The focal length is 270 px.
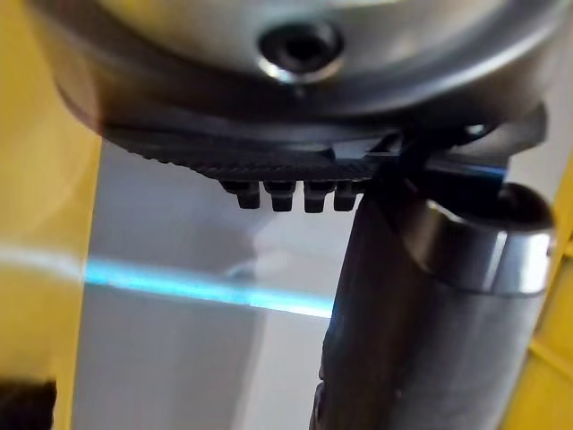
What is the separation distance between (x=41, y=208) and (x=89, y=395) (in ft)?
0.418

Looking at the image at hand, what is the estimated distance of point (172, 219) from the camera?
0.156 m

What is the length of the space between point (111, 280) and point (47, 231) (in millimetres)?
55

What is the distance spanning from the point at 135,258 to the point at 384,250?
152 mm

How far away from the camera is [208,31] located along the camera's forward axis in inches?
1.63

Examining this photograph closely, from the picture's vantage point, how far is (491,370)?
49mm

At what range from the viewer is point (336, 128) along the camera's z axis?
0.049 meters

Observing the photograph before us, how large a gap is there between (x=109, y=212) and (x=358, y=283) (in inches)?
5.85

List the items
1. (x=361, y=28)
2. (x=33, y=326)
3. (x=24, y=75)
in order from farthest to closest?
(x=33, y=326) → (x=24, y=75) → (x=361, y=28)

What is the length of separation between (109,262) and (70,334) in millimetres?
41

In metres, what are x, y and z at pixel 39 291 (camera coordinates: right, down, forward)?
(-0.109, 0.026, 0.111)

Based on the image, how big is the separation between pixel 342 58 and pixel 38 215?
0.122 meters

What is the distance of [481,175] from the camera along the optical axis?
0.050m

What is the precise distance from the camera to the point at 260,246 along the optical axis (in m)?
0.164

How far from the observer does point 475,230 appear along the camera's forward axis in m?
0.043

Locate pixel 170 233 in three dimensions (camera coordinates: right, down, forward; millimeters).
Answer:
(-76, 2, 158)

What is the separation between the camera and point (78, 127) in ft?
0.362

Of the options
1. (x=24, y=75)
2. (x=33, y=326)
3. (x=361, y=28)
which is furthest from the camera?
(x=33, y=326)

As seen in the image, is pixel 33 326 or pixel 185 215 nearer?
pixel 33 326

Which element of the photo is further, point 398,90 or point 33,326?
point 33,326

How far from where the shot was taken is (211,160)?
0.220ft

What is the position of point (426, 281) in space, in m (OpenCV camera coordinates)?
(0.023, 0.009, 0.049)
